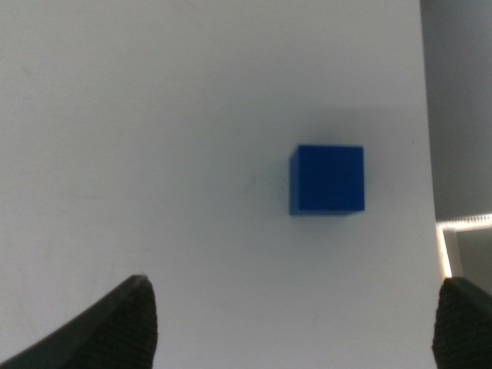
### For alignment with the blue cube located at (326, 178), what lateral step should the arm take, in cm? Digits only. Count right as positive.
3.1

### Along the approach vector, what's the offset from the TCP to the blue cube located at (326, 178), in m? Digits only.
0.214

